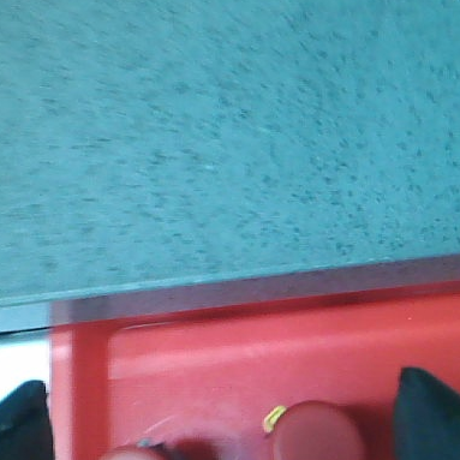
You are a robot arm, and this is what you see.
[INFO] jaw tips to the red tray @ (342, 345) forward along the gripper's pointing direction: 179 mm
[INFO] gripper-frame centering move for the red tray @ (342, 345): 64 mm right; 83 mm down
